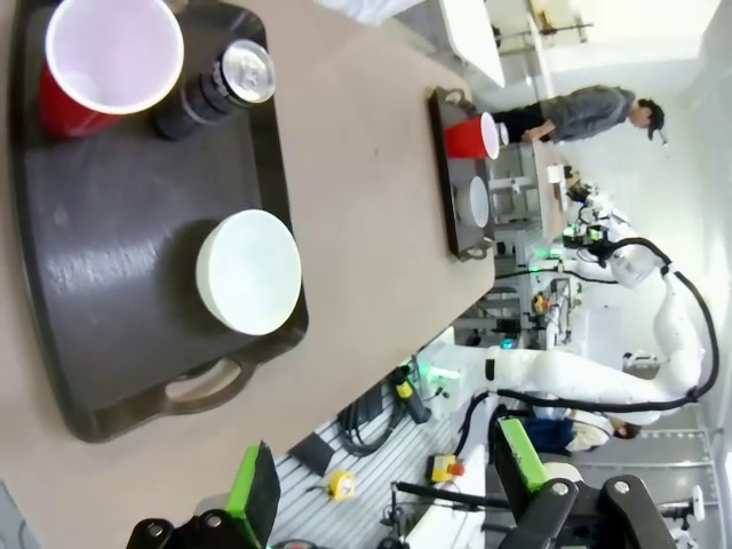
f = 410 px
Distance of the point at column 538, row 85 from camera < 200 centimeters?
no
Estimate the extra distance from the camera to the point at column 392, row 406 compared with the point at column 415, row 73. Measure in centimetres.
16.6 centimeters
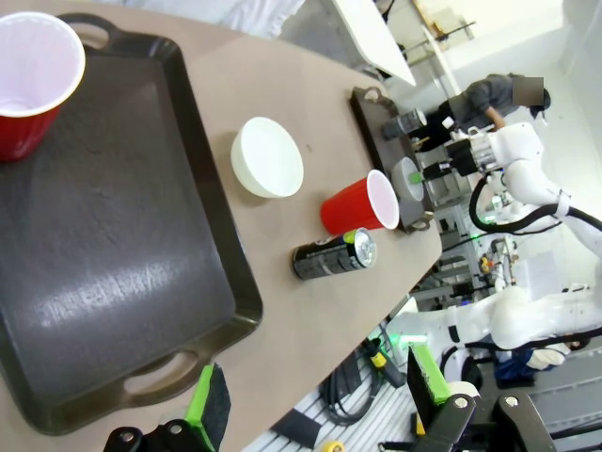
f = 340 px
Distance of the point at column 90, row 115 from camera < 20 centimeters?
no
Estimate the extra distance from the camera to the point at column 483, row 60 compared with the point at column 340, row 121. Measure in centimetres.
221.3 centimeters
